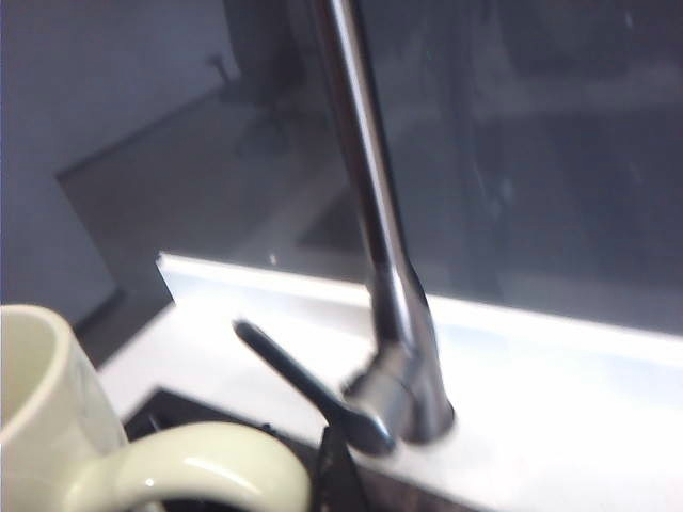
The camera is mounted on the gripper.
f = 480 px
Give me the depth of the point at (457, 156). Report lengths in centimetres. 31.8 centimetres
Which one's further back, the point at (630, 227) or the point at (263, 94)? the point at (263, 94)
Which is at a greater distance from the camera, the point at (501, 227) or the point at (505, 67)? the point at (501, 227)
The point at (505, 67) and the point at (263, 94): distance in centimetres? 17.6 centimetres
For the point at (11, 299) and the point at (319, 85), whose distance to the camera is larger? the point at (11, 299)
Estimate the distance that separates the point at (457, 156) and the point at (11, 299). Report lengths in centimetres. 71.0 centimetres
